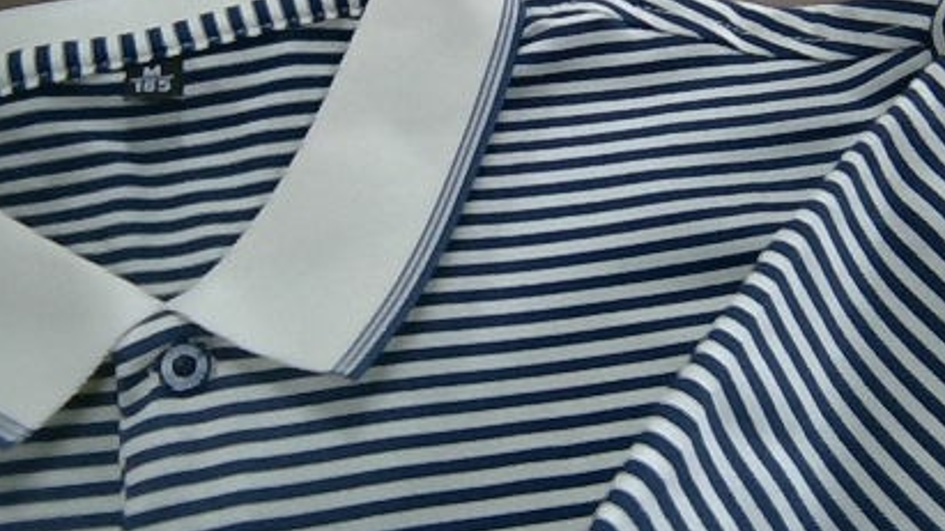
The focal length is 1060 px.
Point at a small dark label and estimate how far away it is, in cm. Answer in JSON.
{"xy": [155, 79], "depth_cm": 26.2}
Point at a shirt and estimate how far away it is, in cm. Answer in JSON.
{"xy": [323, 313], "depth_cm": 23.6}
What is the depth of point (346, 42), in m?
0.274
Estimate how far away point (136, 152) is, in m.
0.262
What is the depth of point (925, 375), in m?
0.218
